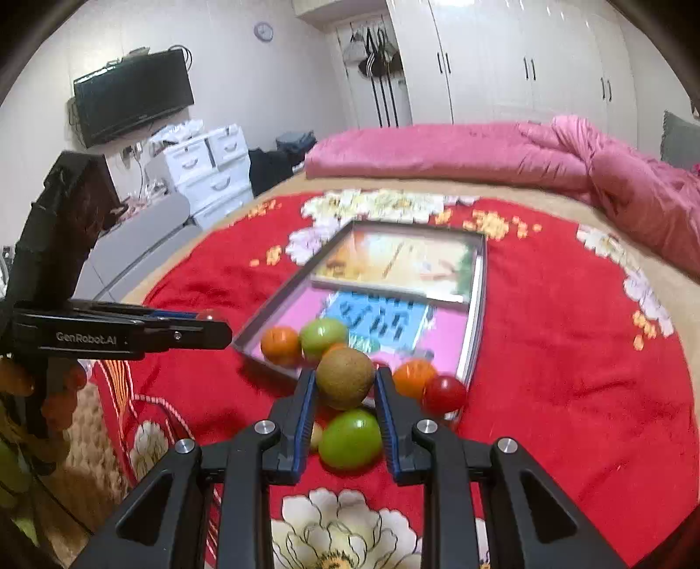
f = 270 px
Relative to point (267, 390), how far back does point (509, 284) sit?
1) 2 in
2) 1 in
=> 1) 2 in
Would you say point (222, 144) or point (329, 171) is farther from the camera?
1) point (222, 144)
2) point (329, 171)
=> 1) point (222, 144)
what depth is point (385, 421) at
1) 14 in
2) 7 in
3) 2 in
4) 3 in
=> 4) 3 in
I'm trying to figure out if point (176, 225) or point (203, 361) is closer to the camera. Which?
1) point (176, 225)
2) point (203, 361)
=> 2) point (203, 361)
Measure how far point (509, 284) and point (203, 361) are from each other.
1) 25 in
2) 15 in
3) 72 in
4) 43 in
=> 2) 15 in
